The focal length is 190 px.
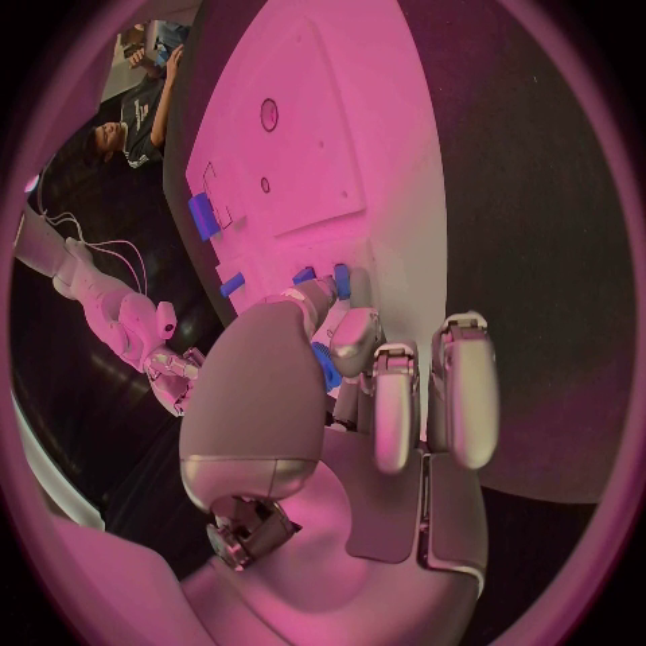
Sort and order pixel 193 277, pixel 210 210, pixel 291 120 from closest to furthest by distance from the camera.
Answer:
pixel 291 120, pixel 210 210, pixel 193 277

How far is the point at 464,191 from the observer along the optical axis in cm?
7.1

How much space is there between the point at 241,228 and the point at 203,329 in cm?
123.9

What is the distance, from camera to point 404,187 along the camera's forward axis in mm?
90

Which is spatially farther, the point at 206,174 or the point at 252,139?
the point at 206,174

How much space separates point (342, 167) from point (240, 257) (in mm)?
208

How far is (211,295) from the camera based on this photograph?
563mm

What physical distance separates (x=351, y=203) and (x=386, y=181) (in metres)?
0.026

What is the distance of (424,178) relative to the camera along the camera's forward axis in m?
0.081

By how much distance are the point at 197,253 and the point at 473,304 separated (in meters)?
0.626

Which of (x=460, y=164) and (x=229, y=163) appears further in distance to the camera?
(x=229, y=163)

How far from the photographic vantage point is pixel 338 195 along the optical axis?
0.367ft

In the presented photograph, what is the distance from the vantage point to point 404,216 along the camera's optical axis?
10.0 centimetres

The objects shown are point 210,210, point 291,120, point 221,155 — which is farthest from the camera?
point 210,210

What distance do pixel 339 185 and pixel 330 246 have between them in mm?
42

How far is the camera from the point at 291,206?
0.463ft

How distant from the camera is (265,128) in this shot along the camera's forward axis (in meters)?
0.111

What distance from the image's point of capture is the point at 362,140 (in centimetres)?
8.8

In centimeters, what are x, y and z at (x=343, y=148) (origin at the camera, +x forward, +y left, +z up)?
(9.3, -1.1, 8.6)

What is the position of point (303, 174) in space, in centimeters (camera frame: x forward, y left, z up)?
(11.7, 1.7, 8.8)

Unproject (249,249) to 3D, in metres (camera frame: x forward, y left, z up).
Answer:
(0.236, 0.108, 0.083)

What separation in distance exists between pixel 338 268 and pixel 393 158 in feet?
0.249
